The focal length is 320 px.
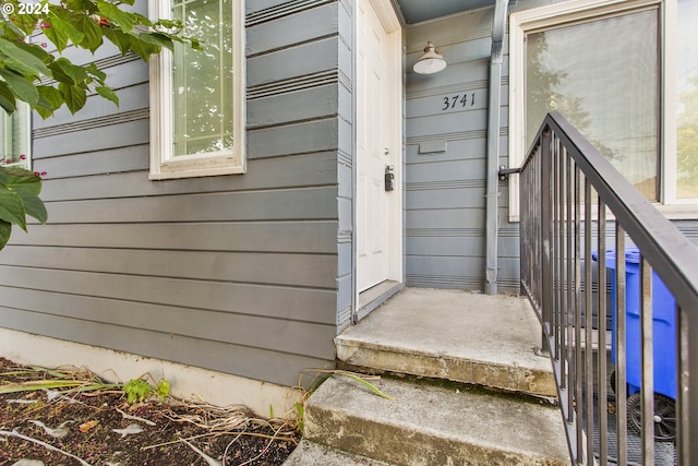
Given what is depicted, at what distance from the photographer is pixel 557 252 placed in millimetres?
1144

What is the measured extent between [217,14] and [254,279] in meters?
1.56

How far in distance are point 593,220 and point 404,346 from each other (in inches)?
67.8

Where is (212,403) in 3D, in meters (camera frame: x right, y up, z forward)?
(-0.79, -0.99, 1.87)

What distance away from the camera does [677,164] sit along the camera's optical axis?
207 centimetres

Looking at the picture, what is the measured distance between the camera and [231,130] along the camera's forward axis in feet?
6.10

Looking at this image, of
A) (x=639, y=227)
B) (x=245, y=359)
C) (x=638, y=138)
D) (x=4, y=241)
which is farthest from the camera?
(x=638, y=138)

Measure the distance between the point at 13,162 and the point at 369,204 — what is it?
9.41 ft

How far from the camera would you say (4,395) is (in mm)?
2100

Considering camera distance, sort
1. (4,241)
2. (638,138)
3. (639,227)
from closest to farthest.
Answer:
(639,227)
(4,241)
(638,138)

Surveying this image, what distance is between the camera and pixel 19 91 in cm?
104

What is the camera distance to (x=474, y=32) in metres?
2.45

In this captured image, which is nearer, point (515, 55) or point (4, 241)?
point (4, 241)

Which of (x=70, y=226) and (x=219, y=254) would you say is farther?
(x=70, y=226)

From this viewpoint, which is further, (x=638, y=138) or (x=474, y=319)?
(x=638, y=138)

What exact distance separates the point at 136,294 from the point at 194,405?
799mm

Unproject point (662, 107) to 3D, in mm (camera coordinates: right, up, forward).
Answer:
(2020, 808, 2082)

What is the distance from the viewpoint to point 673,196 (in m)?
2.05

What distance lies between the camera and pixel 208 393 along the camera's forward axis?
1.88m

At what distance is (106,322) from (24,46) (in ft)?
5.46

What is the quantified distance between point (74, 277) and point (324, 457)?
2.25m

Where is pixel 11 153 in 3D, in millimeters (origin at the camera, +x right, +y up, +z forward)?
(-2853, 673, 2732)

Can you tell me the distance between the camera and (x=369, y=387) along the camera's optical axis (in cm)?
140
